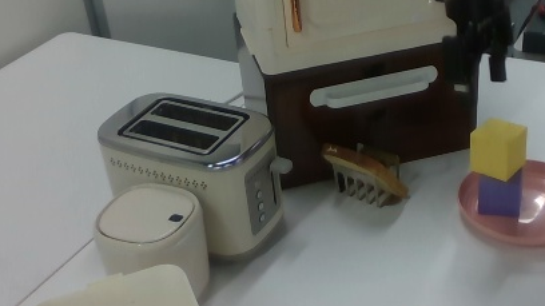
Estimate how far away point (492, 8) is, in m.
1.012
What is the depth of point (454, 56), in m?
1.013
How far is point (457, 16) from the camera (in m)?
1.026
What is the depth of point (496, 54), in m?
1.107
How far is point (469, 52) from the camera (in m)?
1.046
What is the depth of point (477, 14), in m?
1.012
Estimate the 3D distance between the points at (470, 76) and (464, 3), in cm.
9.3
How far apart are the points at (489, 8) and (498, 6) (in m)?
0.015
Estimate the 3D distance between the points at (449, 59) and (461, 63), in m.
0.017
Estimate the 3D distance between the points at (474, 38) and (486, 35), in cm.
1.9
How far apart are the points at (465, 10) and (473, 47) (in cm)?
5.1
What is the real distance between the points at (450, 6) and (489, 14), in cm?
4.9
